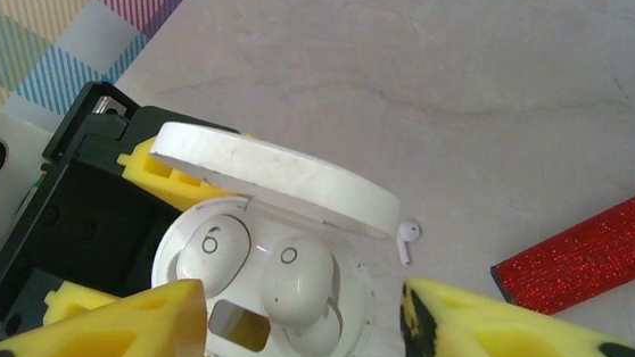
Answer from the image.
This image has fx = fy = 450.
[request] A lid slides in horizontally and hides the red glittery cylinder at [615, 247] only after hiding the seated earbud at [215, 252]. From which side of the image does it enter: right or left?
[reply] left
[request] Is the gripper's horizontal pixel coordinate larger or smaller than the red glittery cylinder at [615, 247]'s, when x is measured from the left edge of the camera image?
[reply] smaller
[request] If the seated earbud at [215, 252] and the red glittery cylinder at [615, 247] swapped places, would the seated earbud at [215, 252] end up closer to the camera than it is now?
[reply] no
